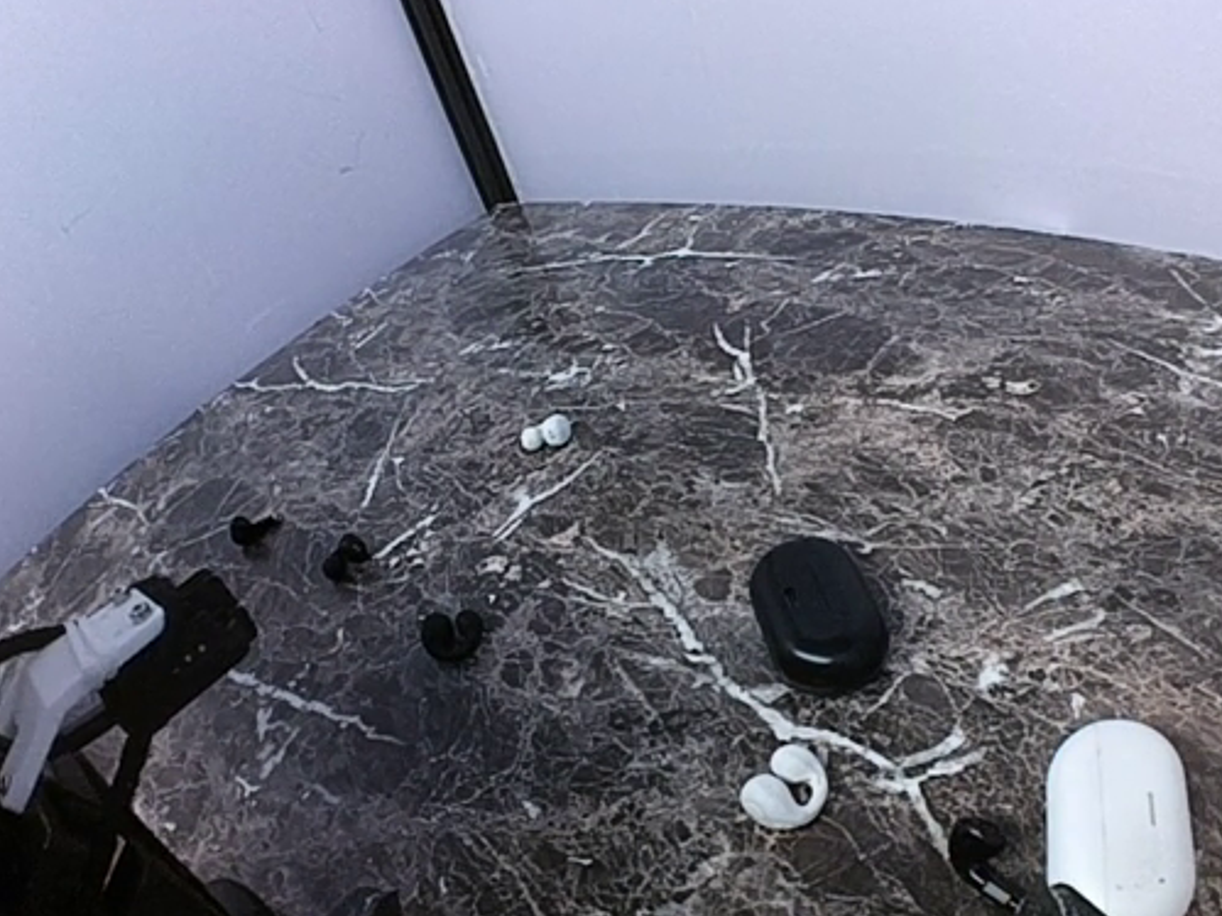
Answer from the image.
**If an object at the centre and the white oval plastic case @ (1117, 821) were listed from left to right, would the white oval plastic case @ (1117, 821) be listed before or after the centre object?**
after

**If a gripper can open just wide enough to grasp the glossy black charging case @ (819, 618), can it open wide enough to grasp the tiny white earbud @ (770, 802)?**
yes

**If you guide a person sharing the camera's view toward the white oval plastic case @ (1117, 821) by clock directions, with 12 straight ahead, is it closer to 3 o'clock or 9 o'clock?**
3 o'clock

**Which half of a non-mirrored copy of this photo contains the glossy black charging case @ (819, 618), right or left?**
right

